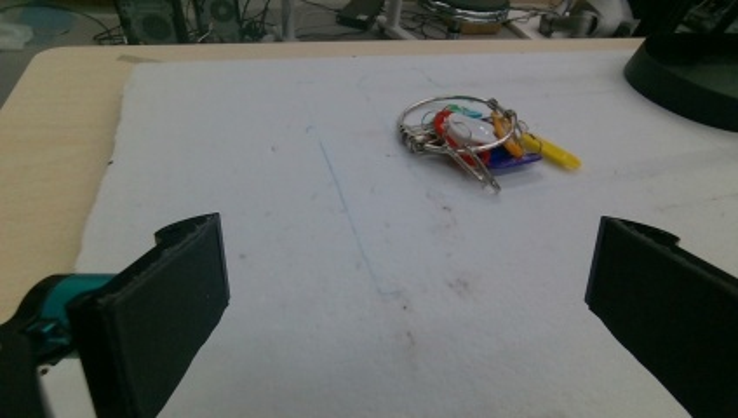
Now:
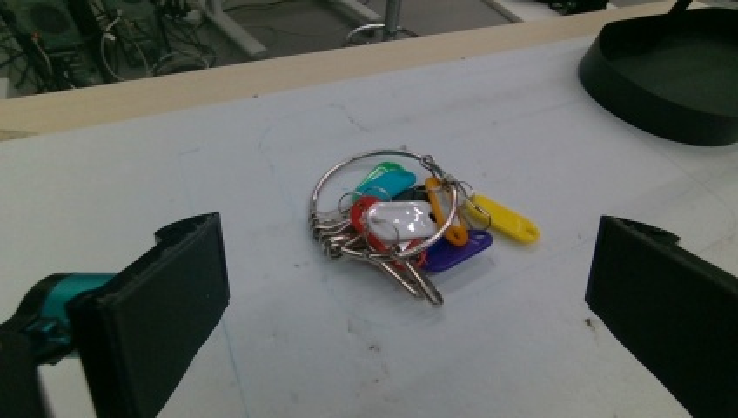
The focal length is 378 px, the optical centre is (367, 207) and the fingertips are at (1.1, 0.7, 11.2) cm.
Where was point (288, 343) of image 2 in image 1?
[382, 196]
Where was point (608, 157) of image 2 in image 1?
[645, 129]
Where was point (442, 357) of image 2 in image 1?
[499, 221]
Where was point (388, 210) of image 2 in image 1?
[464, 119]
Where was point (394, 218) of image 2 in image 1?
[468, 124]
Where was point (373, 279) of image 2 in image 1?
[446, 171]
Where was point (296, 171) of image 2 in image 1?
[387, 102]
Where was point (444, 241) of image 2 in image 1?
[503, 148]
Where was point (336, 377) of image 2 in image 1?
[418, 219]
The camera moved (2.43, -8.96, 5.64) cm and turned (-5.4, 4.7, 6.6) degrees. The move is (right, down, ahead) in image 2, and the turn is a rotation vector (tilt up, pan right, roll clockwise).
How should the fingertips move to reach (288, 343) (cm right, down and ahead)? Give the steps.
In image 1: (382, 196)
Lens distortion: small
Without the rotation = (382, 196) rotated by (5.4, -4.7, -6.6) degrees = (348, 160)
Shift in y = 160 - 343 = -183 px
Pixels from centre = 160 - 207 = -47 px
Depth = (focal length × move down - pixels from centre × move ahead) / shift = (378 × (-8.96) - (-47) × 5.64) / (-183) = (-3386.88 - (-265.08)) / (-183) = -3121.8 / (-183) = 17.1 cm
Right of the camera = (x - centre x) × depth / focal length = (288 - 367) × 17.1 / 378 = -3.6 cm
Down from the camera = (y - centre y) × depth / focal length = (343 - 207) × 17.1 / 378 = 6.2 cm
From the fingertips = (right, down, depth) - fingertips = (-3.6, 6.2, 17.1) - (1.1, 0.7, 11.2) = (-4.7, 5.5, 5.9) cm
Would the fingertips close on that exact spot? no
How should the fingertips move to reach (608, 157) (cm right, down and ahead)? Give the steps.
In image 1: (645, 129)
Lens distortion: small
Without the rotation = (645, 129) rotated by (5.4, -4.7, -6.6) degrees = (594, 67)
Shift in y = 67 - 157 = -90 px
Pixels from centre = 67 - 207 = -140 px
Depth = (focal length × move down - pixels from centre × move ahead) / shift = (378 × (-8.96) - (-140) × 5.64) / (-90) = (-3386.88 - (-789.6)) / (-90) = -2597.28 / (-90) = 28.9 cm
Right of the camera ≈ 18.6 cm
Down from the camera ≈ -3.9 cm
From the fingertips = (right, down, depth) - fingertips = (18.6, -3.9, 28.9) - (1.1, 0.7, 11.2) = (17.5, -4.6, 17.7) cm
Would the fingertips close on that exact spot? no
